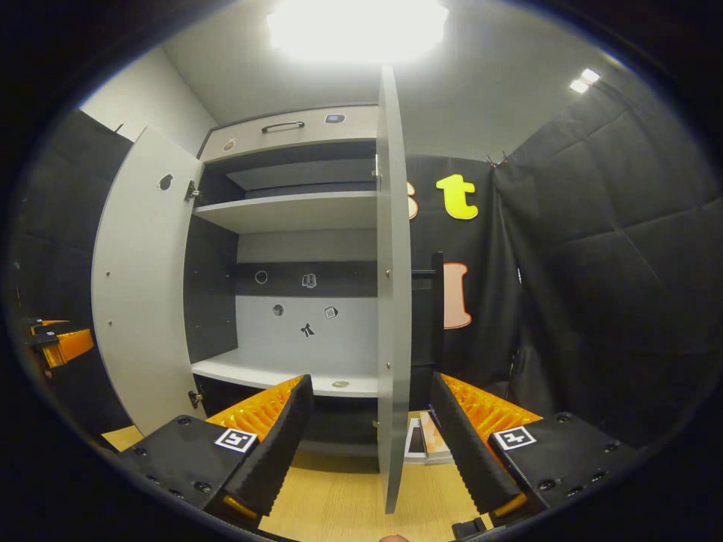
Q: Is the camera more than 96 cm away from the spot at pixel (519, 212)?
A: No.
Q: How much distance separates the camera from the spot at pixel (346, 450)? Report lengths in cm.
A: The camera sees the spot at pixel (346, 450) at a depth of 24.4 cm.
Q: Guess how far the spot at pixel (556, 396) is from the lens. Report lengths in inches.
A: The distance from the camera to the spot at pixel (556, 396) is 11.3 in.
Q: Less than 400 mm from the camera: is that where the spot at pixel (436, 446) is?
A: Yes.
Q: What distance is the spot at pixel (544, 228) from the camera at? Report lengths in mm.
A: The spot at pixel (544, 228) lies at roughly 341 mm from the camera.
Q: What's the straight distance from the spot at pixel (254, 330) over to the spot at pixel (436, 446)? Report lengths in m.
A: A straight line from the spot at pixel (254, 330) to the spot at pixel (436, 446) would be 0.338 m long.
